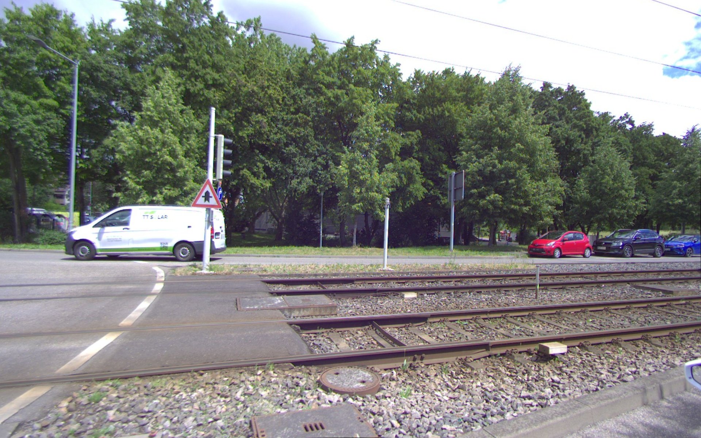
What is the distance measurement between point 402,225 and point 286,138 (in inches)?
472

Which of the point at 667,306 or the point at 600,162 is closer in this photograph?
the point at 667,306

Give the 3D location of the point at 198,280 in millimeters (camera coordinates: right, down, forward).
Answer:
(-3262, 1190, 7553)

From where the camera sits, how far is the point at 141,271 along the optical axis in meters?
8.49

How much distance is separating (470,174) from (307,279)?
15341 millimetres

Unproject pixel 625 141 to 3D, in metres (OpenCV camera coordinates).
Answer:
(26.27, -7.49, 34.72)

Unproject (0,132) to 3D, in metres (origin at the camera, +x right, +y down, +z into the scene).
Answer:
(-19.90, -4.85, 20.27)

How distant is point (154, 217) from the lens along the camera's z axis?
40.2 feet

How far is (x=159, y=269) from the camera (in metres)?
8.84

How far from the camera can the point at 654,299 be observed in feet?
26.2

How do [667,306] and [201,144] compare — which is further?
[201,144]

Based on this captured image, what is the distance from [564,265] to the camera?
43.4 feet

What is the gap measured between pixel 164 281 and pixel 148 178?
11.7m

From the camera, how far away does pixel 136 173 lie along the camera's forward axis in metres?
16.9

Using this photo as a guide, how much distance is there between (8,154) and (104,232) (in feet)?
49.8

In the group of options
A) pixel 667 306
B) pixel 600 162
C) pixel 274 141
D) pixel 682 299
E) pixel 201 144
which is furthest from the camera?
pixel 600 162

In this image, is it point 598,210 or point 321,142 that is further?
point 598,210

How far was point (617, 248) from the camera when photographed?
829 inches

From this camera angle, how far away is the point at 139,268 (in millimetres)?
8871

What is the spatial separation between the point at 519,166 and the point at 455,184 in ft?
14.7

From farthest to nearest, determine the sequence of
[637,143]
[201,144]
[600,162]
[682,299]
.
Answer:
[637,143] > [600,162] > [201,144] > [682,299]

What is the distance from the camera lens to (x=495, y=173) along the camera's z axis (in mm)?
21157

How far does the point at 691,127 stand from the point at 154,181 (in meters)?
39.6
